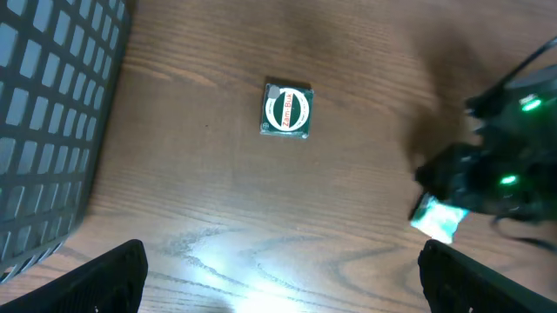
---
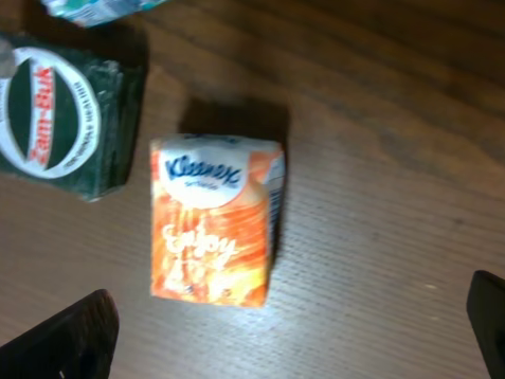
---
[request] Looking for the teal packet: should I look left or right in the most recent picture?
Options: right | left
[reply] left
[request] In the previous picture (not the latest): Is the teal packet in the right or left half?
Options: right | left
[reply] right
